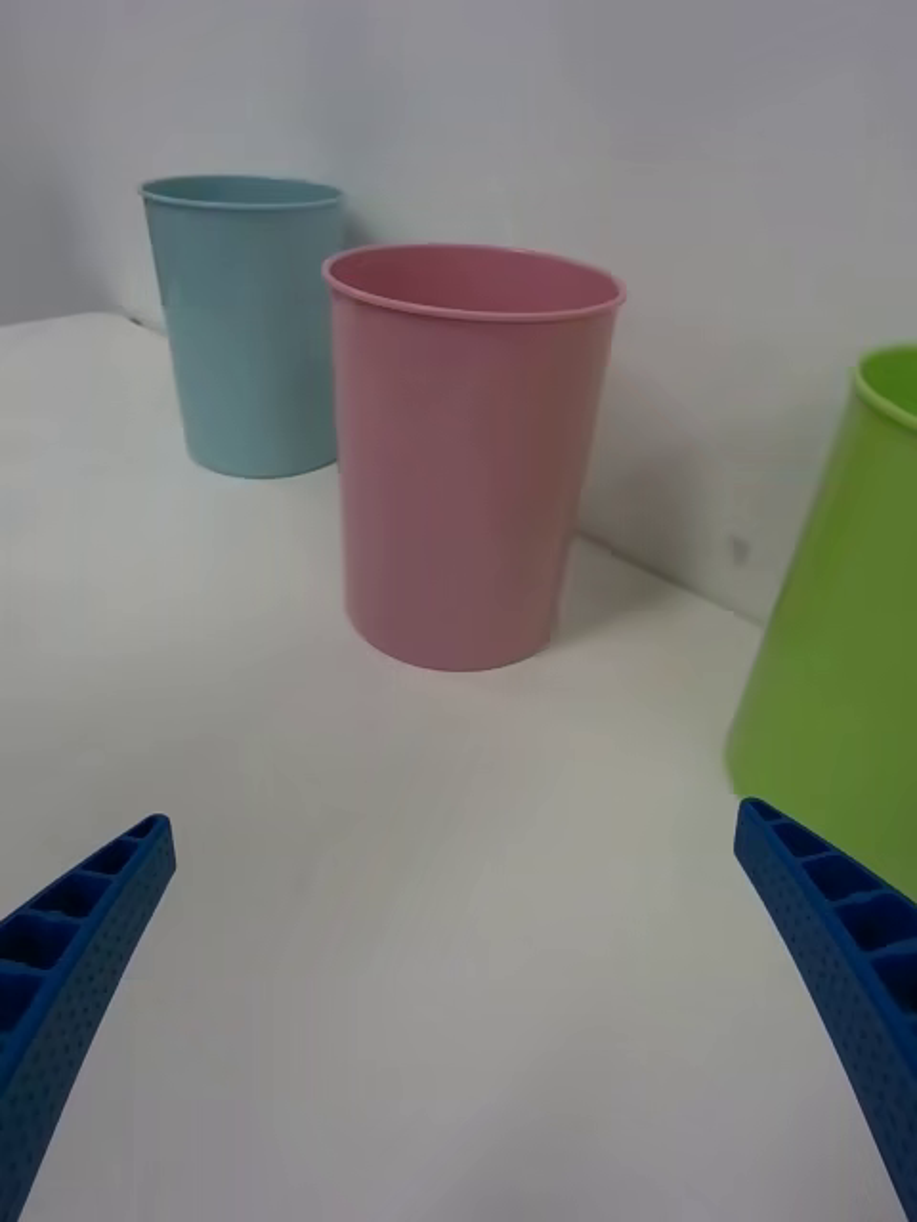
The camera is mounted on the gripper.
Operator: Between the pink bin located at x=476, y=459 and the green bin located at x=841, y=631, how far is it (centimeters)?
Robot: 18.8 centimeters
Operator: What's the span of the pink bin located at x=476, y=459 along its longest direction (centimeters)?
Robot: 26.6 centimeters
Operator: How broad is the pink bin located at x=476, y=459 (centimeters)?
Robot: 14.3 centimeters
